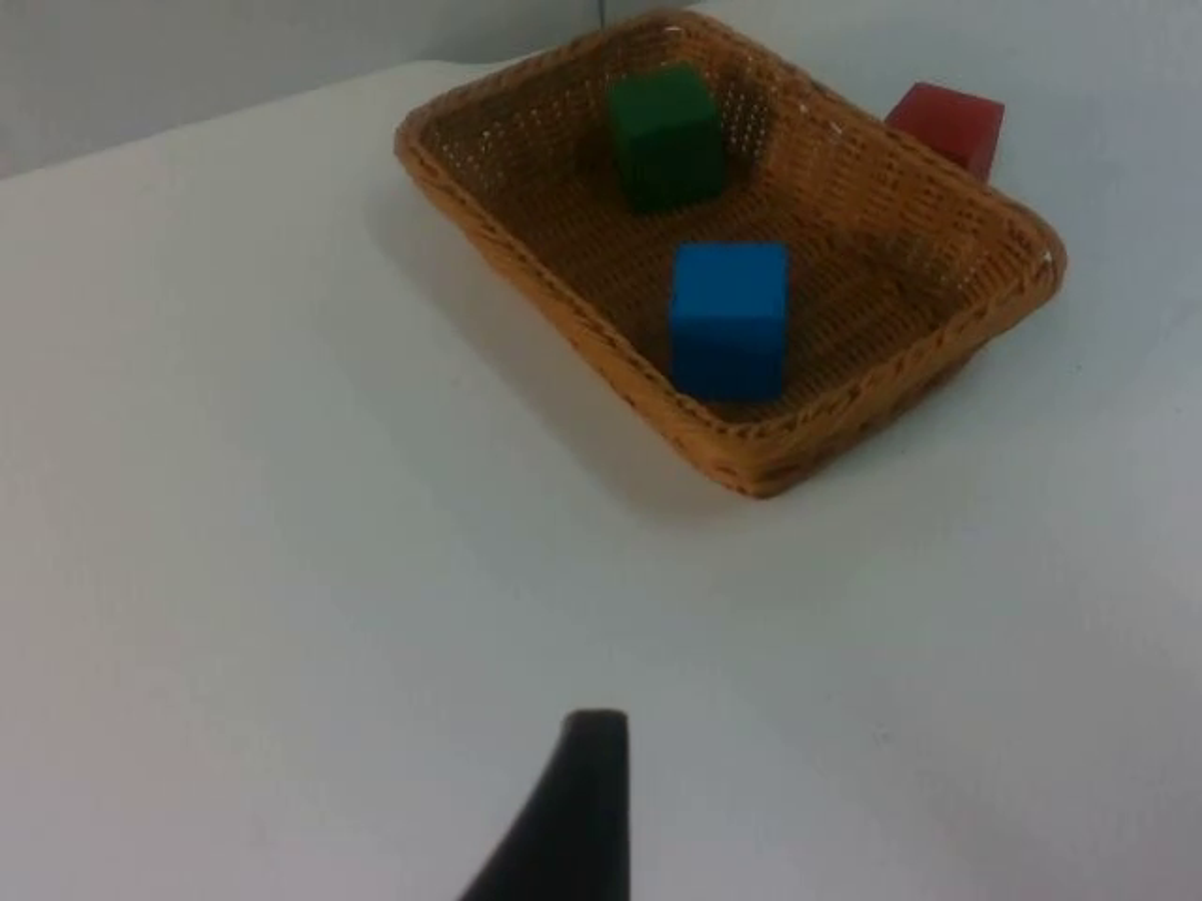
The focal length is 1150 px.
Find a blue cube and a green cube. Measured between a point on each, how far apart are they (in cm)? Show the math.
Blue cube: pixel (731, 316), depth ~ 47.9 cm
Green cube: pixel (667, 137), depth ~ 57.5 cm
Gap in the image plane ~ 10.4 cm
Depth gap = 57.5 - 47.9 = 9.6 cm
Distance = sqrt(gap in the image plane**2 + depth gap**2) = sqrt(10.4**2 + 9.6**2) = 14.2 cm
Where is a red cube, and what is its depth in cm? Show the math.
Pixel: (949, 126)
Opposite edges: (908, 92), (997, 145)
Apparent size = sqrt((997 - 908)**2 + (145 - 92)**2) = 104 px
True size ~ 5.2 cm
Depth = focal length * true size / apparent size = 1150 * 5.2 / 104 = 57.5 cm
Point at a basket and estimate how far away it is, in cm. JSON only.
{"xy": [536, 282], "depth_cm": 50.0}
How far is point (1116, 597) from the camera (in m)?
0.455
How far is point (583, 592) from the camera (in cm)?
47.2
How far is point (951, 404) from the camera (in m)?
0.525
